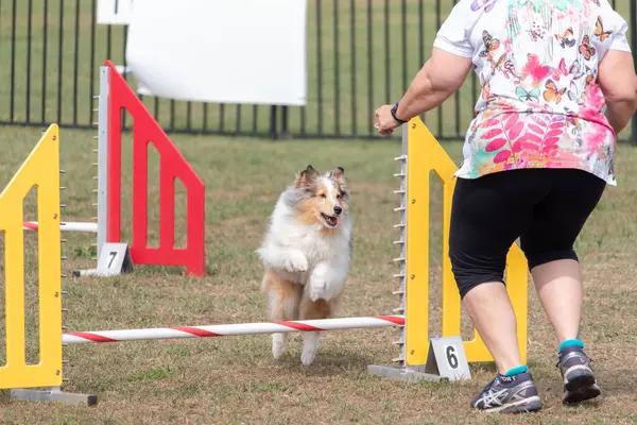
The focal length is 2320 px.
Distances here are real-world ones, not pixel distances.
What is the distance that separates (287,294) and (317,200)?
51 centimetres

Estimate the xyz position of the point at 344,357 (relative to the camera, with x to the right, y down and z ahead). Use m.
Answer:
(0.13, 0.73, 11.70)

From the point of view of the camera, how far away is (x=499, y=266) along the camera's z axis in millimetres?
9109

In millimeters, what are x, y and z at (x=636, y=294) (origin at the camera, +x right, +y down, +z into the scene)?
(1994, 516, 14547)

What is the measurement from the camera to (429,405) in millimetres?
9469

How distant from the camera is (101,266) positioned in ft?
51.8

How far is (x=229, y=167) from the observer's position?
24719mm

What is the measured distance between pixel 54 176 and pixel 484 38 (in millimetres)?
1881

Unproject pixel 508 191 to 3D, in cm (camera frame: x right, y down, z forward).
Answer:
(71, -8, 864)

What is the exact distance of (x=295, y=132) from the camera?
29.7m

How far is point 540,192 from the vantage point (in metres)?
8.66

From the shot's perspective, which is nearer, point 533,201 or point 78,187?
point 533,201

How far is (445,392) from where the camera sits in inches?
387

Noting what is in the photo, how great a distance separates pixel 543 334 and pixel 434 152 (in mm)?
2507

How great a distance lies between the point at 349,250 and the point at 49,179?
311 centimetres

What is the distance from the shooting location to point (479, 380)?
10.4 m

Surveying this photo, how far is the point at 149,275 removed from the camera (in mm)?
15883

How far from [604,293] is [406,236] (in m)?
4.48

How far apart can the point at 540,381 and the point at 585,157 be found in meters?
2.08

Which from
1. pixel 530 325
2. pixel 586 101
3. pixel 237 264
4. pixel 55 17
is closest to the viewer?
pixel 586 101

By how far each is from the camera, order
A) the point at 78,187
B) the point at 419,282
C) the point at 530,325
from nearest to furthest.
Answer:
1. the point at 419,282
2. the point at 530,325
3. the point at 78,187

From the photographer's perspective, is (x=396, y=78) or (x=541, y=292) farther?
(x=396, y=78)
